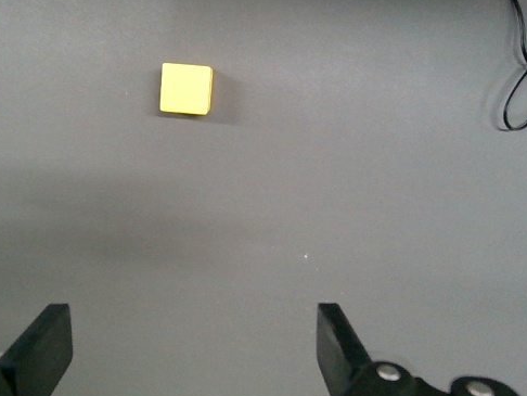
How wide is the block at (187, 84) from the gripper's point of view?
5.2 centimetres

